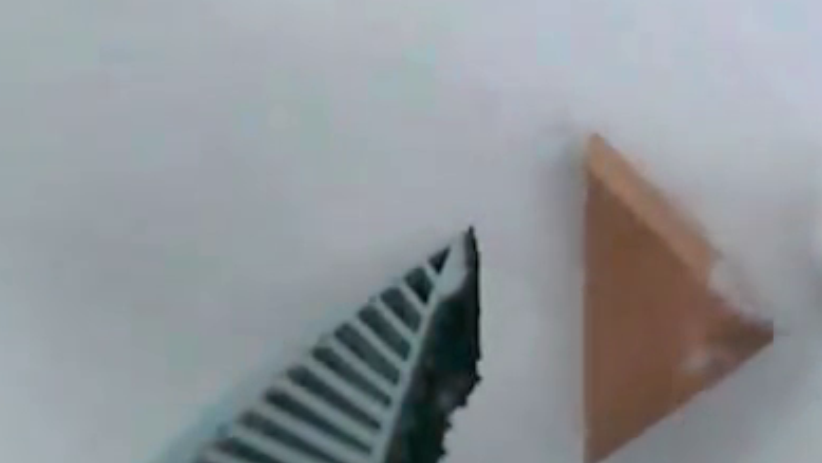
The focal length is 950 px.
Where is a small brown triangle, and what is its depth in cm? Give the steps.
Position in the image: (654, 301)
Edge pixels: (585, 301), (752, 300)
Span in pixels = √((752 − 585)² + (301 − 300)²) = 167 px
Real span ≈ 2.2 cm
Distance from the camera = focal length × real span / span in pixels = 950 × 2.2 / 167 = 12.5 cm
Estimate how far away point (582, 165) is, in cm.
12.6
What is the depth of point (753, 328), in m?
0.127
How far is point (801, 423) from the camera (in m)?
0.132
